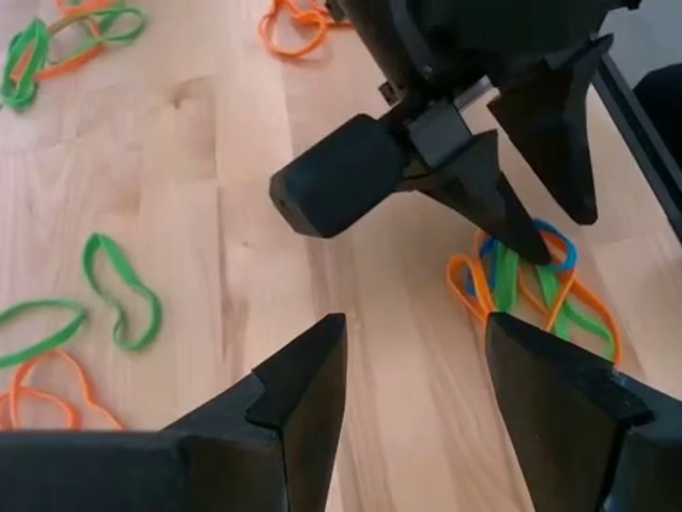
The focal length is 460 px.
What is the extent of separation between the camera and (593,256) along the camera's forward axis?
21.8cm

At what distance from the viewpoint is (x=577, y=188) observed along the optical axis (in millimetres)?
198

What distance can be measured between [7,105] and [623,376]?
0.40 m

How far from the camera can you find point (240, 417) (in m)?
0.06

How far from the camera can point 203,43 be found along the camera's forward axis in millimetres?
336

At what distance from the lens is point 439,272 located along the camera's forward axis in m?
0.23

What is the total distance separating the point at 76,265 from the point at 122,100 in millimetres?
124

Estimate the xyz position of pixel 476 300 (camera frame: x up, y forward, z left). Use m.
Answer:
(-0.021, 0.214, -0.064)

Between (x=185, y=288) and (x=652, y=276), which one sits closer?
(x=652, y=276)

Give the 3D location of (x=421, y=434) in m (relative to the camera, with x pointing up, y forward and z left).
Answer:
(-0.076, 0.194, -0.035)

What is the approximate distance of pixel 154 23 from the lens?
0.35m

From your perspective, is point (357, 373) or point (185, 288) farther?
point (185, 288)

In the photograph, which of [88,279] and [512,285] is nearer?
[512,285]

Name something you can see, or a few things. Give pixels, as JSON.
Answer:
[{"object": "blue band", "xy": [557, 256]}]

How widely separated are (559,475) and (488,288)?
14.5 centimetres

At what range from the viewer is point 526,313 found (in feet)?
0.68

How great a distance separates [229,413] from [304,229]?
0.10 metres

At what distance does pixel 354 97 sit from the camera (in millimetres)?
290
